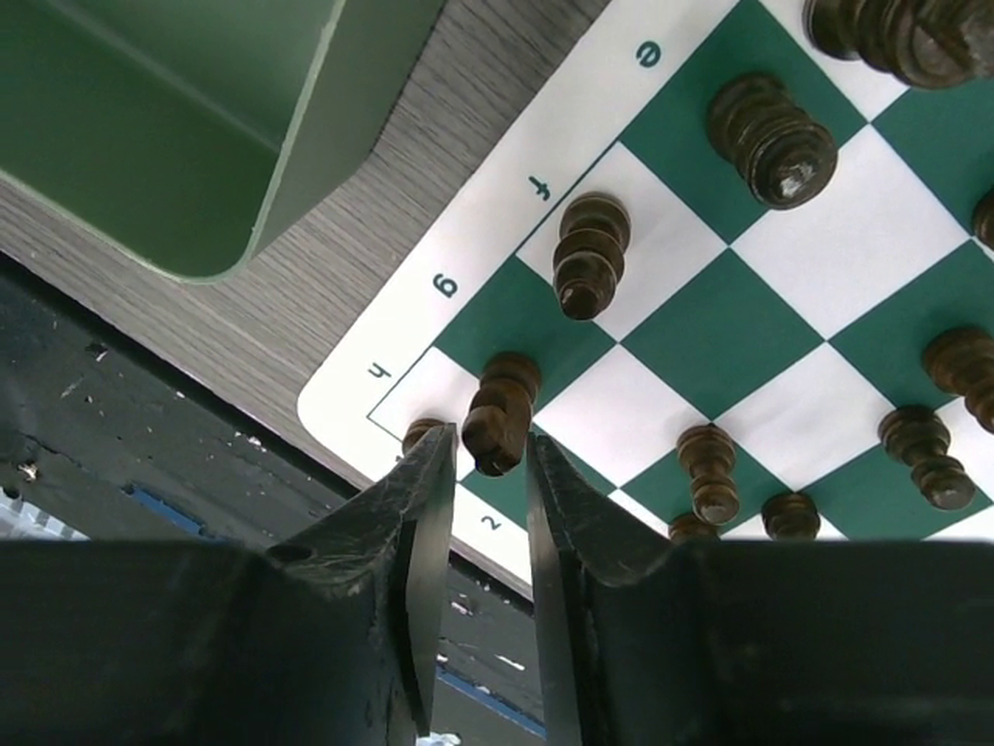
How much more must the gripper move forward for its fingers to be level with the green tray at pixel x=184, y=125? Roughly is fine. The green tray at pixel x=184, y=125 is 0.05 m ahead.
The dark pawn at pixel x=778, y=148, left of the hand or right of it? Right, as far as I can tell.
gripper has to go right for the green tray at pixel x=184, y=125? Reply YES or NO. NO
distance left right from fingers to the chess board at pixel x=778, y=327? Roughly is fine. Something like 0.07 m right.
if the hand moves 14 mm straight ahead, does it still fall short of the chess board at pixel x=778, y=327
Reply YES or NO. YES
